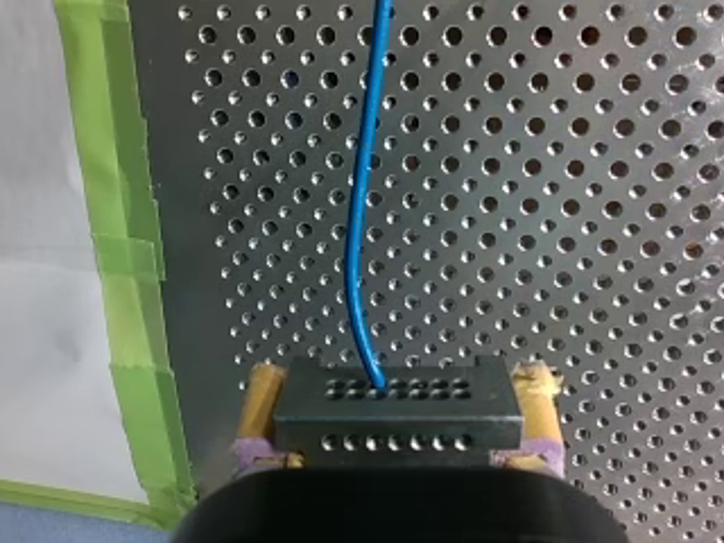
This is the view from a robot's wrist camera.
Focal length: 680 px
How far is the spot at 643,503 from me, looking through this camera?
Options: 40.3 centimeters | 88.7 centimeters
40.3 centimeters
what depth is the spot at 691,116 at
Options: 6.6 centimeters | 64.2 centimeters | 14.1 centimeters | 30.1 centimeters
30.1 centimeters
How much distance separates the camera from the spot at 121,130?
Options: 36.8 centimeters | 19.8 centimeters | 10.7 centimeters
36.8 centimeters
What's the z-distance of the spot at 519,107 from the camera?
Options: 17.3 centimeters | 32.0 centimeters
32.0 centimeters
